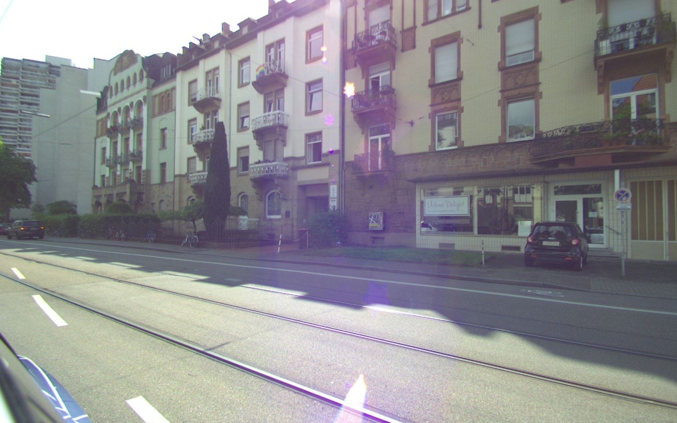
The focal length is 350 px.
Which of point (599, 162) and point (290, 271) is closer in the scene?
point (290, 271)

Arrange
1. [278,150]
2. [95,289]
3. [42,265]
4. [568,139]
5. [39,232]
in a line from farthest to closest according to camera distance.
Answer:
[39,232] > [278,150] > [568,139] > [42,265] > [95,289]

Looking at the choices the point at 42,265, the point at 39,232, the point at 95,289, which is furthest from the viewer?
the point at 39,232

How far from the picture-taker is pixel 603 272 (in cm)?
1119

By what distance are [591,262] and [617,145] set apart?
14.5ft

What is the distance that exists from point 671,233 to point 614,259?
7.52 feet

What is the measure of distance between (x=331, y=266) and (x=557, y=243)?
25.1 feet

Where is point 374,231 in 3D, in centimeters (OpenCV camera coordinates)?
(205, 115, 2055)

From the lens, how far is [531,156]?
16065 millimetres

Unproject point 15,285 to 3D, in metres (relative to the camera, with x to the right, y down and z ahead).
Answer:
(-7.85, 1.75, 8.50)

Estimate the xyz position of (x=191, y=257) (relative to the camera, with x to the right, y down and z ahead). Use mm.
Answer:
(-7018, 2147, 16831)

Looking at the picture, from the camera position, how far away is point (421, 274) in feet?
37.4

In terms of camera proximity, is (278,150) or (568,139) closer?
(568,139)

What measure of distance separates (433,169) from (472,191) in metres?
2.29

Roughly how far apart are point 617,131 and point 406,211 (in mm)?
9548

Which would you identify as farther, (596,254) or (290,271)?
(596,254)

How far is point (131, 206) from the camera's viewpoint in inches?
1391

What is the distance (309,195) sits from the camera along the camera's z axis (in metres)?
24.6

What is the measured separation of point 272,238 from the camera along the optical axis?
25.5 m

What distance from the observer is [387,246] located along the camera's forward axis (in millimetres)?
20131

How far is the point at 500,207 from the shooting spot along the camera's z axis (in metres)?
20.3

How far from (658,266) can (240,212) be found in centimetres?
2074

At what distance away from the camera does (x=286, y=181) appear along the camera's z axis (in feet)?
80.5
